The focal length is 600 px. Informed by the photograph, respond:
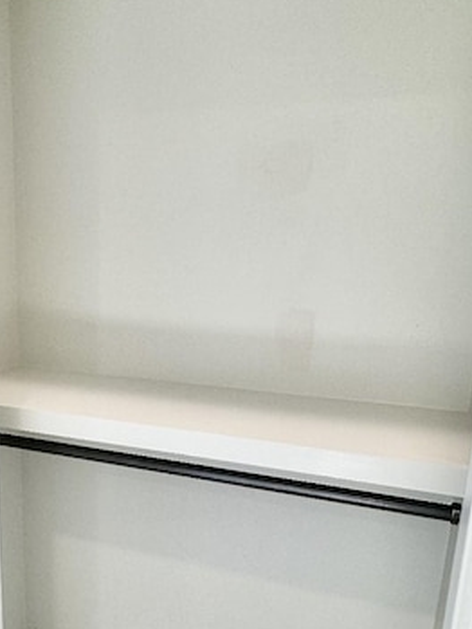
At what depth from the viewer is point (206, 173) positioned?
1.46 metres

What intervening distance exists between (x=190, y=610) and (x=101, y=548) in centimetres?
31

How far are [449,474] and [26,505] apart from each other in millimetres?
1220

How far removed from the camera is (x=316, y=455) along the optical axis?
1.03 m

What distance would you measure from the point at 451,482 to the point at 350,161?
72cm

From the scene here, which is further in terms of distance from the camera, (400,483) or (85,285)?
(85,285)

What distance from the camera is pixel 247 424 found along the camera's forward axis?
115cm

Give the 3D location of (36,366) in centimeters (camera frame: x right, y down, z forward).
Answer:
(-56, 15, 157)

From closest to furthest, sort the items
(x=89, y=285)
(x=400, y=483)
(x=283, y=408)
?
(x=400, y=483) → (x=283, y=408) → (x=89, y=285)

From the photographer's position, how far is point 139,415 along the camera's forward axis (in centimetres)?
115

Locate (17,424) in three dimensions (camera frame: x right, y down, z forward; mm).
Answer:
(-450, 227, 1137)

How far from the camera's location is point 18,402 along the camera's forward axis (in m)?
1.17

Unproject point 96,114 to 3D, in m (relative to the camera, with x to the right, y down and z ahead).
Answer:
(-0.36, -0.47, 1.50)

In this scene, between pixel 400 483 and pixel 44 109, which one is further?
pixel 44 109

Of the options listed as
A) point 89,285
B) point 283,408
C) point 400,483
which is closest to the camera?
point 400,483

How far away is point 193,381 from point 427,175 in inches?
26.4

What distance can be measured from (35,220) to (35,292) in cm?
19

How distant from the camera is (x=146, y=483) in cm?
160

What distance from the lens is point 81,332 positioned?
1.54m

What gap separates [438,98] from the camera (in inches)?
53.4

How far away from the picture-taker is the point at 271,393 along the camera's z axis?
144 centimetres

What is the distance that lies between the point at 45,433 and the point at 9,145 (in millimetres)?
809

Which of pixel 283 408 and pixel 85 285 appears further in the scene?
pixel 85 285
